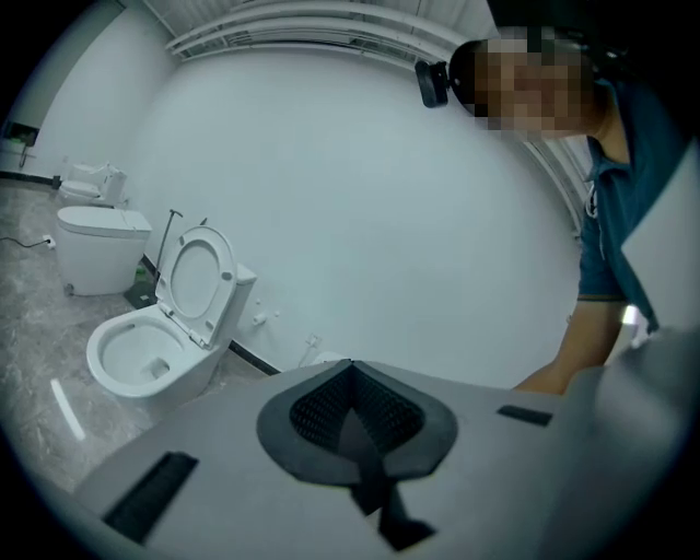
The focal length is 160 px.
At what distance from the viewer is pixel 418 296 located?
3.096ft

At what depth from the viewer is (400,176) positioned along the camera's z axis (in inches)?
34.16

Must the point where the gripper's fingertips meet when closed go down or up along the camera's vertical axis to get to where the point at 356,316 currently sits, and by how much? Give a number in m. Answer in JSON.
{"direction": "down", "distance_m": 0.167}

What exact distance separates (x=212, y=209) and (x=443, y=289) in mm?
1618

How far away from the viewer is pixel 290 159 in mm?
865

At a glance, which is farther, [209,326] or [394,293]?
[394,293]

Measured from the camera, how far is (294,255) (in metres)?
0.934

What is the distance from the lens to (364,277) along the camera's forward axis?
0.939 metres

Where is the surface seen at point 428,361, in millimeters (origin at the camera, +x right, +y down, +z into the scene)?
(542, 555, 988)

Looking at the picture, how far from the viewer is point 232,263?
493 mm

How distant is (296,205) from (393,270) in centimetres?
68.1

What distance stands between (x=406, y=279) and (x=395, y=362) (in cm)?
54.9

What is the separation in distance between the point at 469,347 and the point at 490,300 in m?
0.363

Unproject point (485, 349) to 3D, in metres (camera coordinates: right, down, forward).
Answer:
(1.025, 0.524, 0.974)

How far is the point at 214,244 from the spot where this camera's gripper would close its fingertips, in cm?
63.0

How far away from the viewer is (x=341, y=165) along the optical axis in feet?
2.848

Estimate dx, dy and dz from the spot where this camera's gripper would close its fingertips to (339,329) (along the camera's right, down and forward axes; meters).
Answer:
(-0.059, 0.252, 0.868)

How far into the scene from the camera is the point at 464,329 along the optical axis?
961 millimetres

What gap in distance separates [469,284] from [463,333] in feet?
1.088

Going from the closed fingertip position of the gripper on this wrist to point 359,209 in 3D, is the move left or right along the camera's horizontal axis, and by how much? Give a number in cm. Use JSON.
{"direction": "right", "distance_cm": 5.6}

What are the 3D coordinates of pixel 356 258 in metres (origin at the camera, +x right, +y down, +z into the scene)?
(0.045, -0.119, 0.929)

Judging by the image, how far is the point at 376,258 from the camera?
926 mm

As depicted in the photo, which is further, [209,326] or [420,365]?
[420,365]

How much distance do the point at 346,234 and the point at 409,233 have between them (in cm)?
36.7
